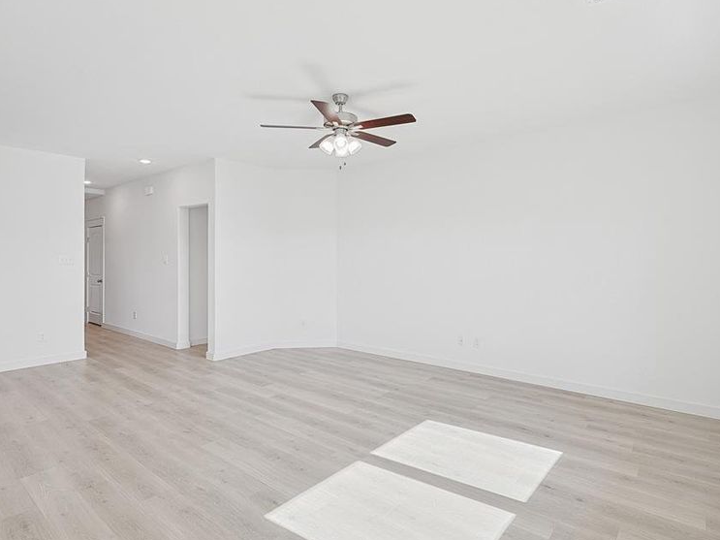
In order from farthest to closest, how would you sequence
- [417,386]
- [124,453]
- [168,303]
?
[168,303] > [417,386] > [124,453]

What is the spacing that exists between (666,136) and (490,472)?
3.24 meters

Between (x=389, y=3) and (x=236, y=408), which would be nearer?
(x=389, y=3)

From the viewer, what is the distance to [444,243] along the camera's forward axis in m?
5.31

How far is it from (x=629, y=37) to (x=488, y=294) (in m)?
2.88

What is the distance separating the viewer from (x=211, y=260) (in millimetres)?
5676

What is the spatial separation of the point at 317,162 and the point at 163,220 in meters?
2.58

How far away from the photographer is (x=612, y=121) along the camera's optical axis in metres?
4.05

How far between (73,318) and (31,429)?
2.65 meters

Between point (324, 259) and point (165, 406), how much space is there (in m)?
3.18

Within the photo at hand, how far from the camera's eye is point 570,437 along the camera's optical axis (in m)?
3.25

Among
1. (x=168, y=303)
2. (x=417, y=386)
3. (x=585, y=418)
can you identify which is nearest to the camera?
(x=585, y=418)

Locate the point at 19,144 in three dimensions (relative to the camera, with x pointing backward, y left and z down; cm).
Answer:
(-496, 395, -145)

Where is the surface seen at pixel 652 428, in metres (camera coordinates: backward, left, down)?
(-3.41, -2.28, 1.24)

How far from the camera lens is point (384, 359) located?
5.75 meters

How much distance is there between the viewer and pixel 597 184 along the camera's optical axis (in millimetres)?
4168

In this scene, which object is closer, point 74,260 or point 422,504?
point 422,504

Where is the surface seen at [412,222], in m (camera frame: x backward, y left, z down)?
(-5.61, -0.68, -0.62)

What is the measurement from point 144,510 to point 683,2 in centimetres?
389

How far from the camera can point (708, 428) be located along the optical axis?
11.2 ft

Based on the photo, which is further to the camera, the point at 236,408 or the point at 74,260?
the point at 74,260

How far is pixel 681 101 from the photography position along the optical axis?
3.68 m

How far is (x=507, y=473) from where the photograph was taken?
272 centimetres
